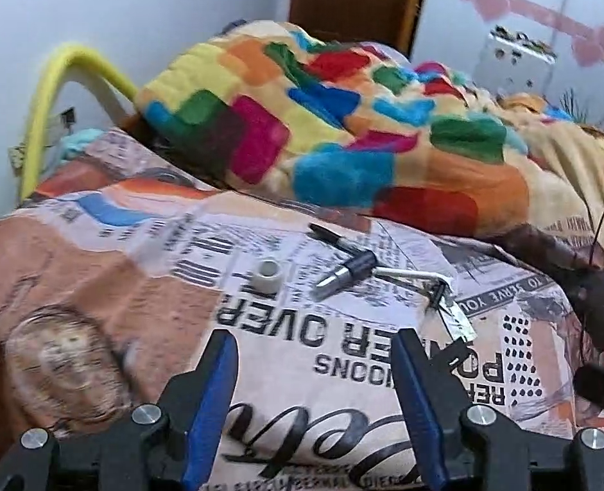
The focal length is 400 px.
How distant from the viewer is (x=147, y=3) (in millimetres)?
1322

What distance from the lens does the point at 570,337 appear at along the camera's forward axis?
0.465 metres

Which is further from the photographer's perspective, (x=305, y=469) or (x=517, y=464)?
(x=305, y=469)

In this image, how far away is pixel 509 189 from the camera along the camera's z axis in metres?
0.585

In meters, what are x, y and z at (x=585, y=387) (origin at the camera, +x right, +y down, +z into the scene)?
(0.131, 0.067, 0.140)

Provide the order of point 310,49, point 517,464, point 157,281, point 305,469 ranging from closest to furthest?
point 517,464 < point 305,469 < point 157,281 < point 310,49

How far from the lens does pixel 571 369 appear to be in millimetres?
388

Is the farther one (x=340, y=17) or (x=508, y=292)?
(x=340, y=17)

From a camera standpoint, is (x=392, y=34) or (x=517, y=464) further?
(x=392, y=34)

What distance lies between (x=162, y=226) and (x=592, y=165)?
31.22 inches

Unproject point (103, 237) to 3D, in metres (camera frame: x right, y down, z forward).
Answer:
(-0.255, -0.009, 0.461)

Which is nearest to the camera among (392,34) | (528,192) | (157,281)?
(157,281)

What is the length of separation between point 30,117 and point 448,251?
1.255 metres

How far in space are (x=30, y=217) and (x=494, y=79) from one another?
1.878 metres

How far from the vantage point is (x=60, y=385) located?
0.316m

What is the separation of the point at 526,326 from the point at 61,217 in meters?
0.621

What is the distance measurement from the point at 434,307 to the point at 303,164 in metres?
0.351

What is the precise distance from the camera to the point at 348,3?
2.430 m

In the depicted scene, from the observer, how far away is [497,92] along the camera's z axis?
63.84 inches

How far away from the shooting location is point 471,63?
1.875 m

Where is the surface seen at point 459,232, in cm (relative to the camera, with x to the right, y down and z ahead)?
(25.2, -2.1, 59.9)

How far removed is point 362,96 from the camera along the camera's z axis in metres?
0.810

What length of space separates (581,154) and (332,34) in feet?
7.947
